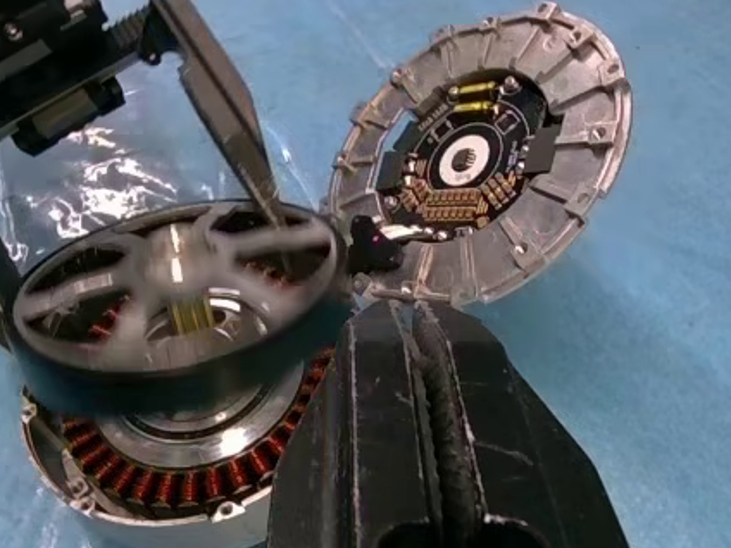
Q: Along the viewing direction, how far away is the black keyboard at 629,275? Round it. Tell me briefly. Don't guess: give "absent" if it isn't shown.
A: absent
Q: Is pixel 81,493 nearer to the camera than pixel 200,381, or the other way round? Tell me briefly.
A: Pixel 200,381, by the look of it.
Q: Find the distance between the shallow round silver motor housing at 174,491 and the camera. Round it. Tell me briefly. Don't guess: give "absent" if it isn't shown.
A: About 16 cm from the camera.
